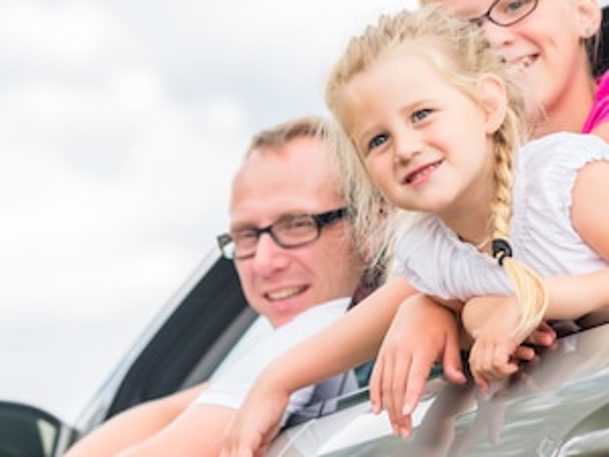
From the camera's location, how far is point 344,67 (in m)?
3.12

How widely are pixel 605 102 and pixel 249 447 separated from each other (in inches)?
30.8

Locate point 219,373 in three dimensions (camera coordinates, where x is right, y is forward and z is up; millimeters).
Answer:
(-168, 4095, -285)

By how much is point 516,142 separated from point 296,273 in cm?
88

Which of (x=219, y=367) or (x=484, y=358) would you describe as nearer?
(x=484, y=358)

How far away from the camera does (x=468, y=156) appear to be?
296cm

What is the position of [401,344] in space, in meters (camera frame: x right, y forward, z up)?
(0.14, 2.91, -0.16)

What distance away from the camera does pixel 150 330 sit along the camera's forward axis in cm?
445

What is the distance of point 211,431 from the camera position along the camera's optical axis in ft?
11.6

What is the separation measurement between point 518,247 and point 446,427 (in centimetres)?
30

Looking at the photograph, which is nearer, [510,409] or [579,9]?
[510,409]

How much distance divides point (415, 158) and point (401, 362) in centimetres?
30

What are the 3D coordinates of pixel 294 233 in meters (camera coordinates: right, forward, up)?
(-0.02, 3.80, -0.01)

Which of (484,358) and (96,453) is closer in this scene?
(484,358)

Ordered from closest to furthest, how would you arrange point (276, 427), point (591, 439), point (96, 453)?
1. point (591, 439)
2. point (276, 427)
3. point (96, 453)

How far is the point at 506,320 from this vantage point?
2.65 meters

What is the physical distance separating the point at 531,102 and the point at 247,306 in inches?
52.0

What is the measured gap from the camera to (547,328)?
2.69 m

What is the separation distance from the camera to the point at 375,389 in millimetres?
2929

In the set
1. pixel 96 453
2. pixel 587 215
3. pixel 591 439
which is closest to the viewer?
pixel 591 439

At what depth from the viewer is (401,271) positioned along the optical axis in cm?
310

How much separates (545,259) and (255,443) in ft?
2.12

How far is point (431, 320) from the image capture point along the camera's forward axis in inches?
116
